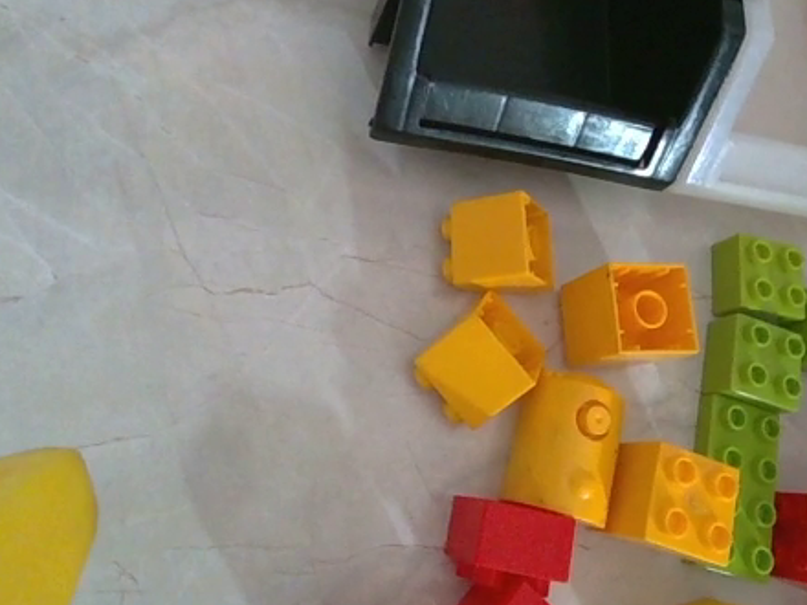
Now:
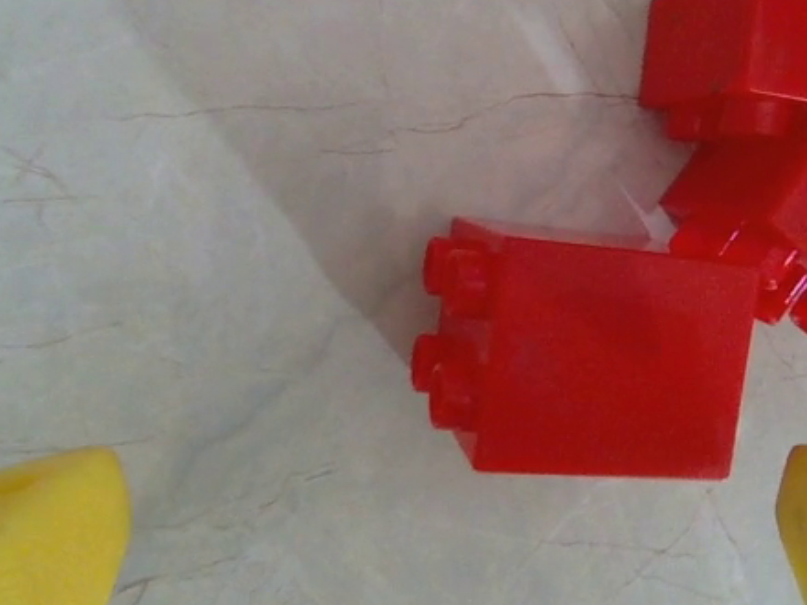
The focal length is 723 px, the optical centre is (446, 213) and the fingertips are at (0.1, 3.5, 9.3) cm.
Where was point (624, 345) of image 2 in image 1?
out of view
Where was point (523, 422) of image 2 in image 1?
out of view
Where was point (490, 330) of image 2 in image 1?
out of view
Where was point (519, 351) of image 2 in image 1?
out of view
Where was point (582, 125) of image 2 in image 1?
[413, 563]
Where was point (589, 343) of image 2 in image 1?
out of view
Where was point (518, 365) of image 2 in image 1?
out of view
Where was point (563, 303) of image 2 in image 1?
out of view
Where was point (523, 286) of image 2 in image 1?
out of view
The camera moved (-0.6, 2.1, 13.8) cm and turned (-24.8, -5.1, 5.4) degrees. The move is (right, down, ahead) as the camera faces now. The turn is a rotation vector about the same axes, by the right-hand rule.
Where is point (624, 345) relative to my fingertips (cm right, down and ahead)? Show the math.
Match in image 1: out of view, so can't triangulate
Estimated depth ~ 9.6 cm
Right of the camera = (x - centre x) * depth / focal length = (624 - 446) * 9.6 / 723 = 2.4 cm
Down from the camera = (y - centre y) * depth / focal length = (345 - 213) * 9.6 / 723 = 1.8 cm
From the fingertips = (right, down, depth) - fingertips = (2.4, 1.8, 9.6) - (0.1, 3.5, 9.3) = (2.3, -1.7, 0.3) cm
Between the fingers? maybe
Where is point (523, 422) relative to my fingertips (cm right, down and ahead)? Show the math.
Match in image 1: out of view, so can't triangulate
Estimated depth ~ 9.4 cm
Right of the camera = (x - centre x) * depth / focal length = (523 - 446) * 9.4 / 723 = 1.0 cm
Down from the camera = (y - centre y) * depth / focal length = (422 - 213) * 9.4 / 723 = 2.7 cm
From the fingertips = (right, down, depth) - fingertips = (1.0, 2.7, 9.4) - (0.1, 3.5, 9.3) = (0.9, -0.8, 0.1) cm
Between the fingers? yes
